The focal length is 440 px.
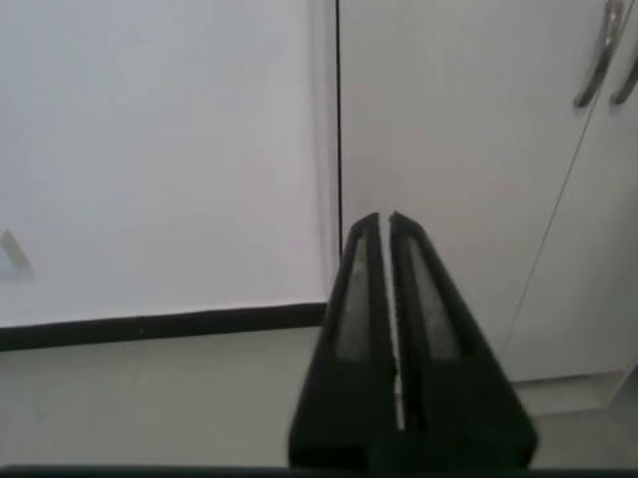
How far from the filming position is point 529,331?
0.450m

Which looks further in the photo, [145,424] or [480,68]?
[145,424]

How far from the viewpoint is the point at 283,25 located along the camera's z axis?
0.438 metres

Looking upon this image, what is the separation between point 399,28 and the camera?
0.249 metres

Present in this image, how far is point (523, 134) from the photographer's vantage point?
0.986 feet

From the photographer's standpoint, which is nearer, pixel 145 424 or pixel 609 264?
pixel 609 264

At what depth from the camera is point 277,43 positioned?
447mm

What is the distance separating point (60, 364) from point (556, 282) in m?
0.671

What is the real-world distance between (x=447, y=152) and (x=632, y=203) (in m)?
0.181

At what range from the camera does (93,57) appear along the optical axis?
17.64 inches

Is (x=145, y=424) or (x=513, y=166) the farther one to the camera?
(x=145, y=424)

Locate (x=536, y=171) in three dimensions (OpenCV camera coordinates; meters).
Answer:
(0.165, -0.051, 0.322)

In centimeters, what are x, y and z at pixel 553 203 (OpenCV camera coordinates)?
(19.0, -2.9, 34.3)

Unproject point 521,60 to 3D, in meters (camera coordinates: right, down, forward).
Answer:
(0.127, -0.113, 0.267)

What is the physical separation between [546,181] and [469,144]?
0.079 m

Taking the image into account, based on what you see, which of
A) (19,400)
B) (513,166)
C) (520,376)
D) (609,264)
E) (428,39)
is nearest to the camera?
(428,39)

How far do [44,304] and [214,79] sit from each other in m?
0.414

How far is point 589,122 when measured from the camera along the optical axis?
29.9 centimetres

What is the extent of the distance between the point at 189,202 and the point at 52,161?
151mm

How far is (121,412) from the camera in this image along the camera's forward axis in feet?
1.998

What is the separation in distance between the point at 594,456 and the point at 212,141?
2.078ft

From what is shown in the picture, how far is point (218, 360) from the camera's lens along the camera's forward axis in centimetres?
65.8

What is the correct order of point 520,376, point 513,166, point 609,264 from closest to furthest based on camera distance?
1. point 513,166
2. point 609,264
3. point 520,376
